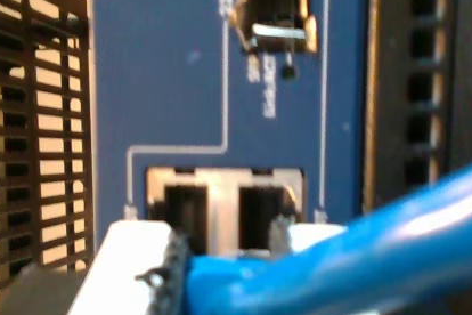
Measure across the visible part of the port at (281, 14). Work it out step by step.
Physical size ≈ 1.2 cm
Endpoints: (230, 14), (310, 14)
Size in the image = 310 - 230 = 80 px
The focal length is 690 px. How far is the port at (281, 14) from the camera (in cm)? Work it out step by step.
Depth = focal length × physical size / size in the image = 690 × 1.2 / 80 = 10.3 cm
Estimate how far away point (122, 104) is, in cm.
11.1
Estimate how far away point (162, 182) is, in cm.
11.2
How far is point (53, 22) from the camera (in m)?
0.454
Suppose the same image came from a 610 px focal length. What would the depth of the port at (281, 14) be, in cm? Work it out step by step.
Depth = focal length × physical size / size in the image = 610 × 1.2 / 80 = 9.2 cm
